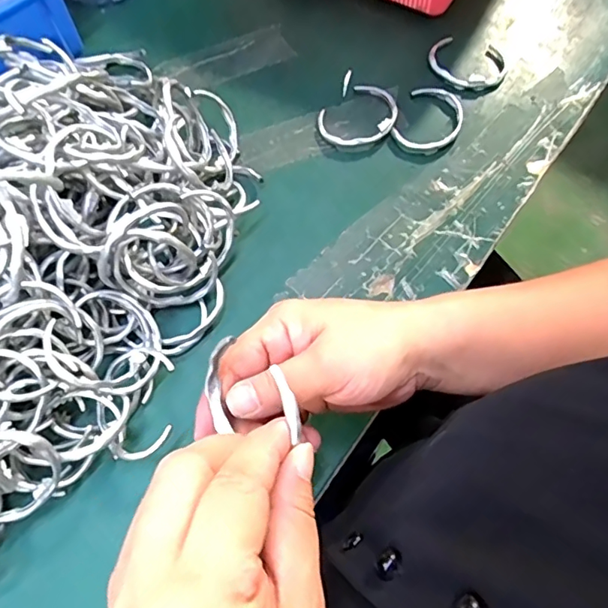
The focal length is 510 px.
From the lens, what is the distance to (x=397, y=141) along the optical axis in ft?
1.35

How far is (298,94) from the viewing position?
0.44 m

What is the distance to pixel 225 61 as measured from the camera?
1.463 ft

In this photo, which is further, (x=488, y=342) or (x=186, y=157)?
(x=186, y=157)

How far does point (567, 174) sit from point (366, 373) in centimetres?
127.1

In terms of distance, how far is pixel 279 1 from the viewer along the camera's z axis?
1.560 ft

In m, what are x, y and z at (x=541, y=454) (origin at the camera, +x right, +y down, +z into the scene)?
(0.088, 0.056, 0.189)

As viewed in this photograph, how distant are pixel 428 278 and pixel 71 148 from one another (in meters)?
0.25

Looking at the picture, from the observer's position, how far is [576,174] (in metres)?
1.28

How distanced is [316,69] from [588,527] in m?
0.41

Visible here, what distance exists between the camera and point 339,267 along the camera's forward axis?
1.224 feet

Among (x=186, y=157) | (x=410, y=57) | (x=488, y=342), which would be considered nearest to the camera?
(x=488, y=342)

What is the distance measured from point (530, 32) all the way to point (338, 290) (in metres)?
0.30

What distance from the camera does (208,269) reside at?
1.130 ft

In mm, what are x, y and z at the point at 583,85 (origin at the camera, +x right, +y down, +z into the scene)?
(241, -188, 438)

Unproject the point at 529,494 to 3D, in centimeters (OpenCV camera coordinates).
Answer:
(8.0, 6.7, 18.0)

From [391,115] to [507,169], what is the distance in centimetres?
10.2

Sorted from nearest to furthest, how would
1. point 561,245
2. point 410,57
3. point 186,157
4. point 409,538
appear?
point 409,538, point 186,157, point 410,57, point 561,245

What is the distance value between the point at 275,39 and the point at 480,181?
0.738 feet

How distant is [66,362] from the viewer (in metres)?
0.30

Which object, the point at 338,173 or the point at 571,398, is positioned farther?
the point at 338,173

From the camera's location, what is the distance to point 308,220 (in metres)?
0.39

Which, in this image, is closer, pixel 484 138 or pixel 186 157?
pixel 186 157
